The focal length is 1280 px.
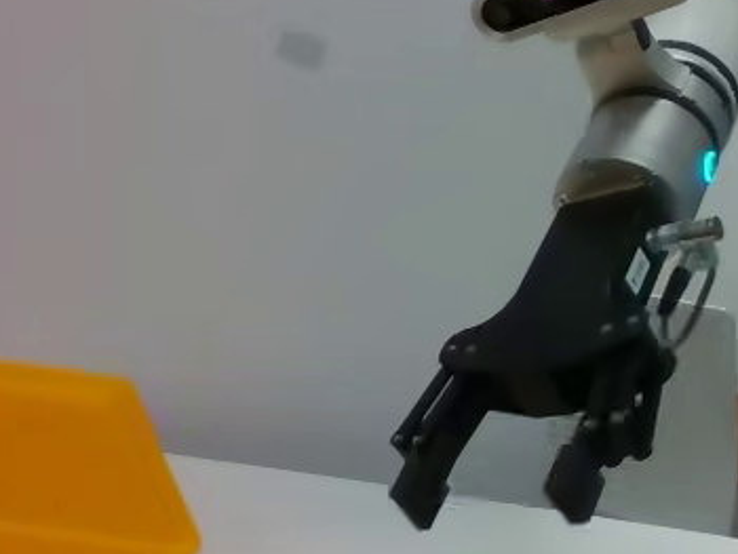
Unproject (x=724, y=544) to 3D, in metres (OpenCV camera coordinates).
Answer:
(0.209, 0.158, 0.745)

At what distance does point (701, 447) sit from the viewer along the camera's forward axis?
1746mm

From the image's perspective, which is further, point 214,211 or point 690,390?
point 690,390

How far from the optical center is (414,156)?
859 mm

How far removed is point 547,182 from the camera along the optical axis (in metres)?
0.861

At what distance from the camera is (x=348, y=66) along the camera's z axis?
2.790 ft

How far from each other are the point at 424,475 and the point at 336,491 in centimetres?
27.5

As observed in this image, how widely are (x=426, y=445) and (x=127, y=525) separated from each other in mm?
117

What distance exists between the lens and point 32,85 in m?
0.851

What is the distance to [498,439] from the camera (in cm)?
88.8

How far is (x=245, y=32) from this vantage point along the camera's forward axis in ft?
2.780

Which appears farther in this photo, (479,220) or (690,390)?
(690,390)

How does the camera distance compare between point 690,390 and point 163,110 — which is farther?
point 690,390

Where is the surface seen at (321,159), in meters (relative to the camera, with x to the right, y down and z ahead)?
(-0.031, -0.079, 0.859)

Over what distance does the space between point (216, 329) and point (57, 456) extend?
1.247ft

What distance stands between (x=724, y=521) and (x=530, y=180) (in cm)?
103.9

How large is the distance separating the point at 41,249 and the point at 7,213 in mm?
31

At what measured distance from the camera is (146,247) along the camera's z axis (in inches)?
34.13

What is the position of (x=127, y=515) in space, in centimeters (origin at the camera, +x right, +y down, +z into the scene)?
(-9.1, 9.0, 49.8)

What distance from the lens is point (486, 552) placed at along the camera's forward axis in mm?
693

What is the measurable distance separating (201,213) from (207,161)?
0.116 feet
